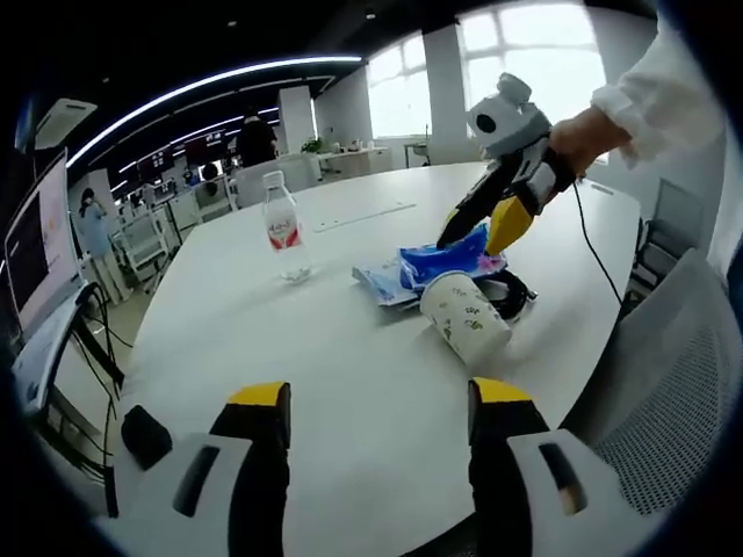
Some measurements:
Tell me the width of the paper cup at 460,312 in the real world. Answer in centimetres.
approximately 5.3 centimetres

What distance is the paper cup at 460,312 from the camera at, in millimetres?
approximately 207 millimetres

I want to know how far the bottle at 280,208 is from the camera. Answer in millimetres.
approximately 317 millimetres

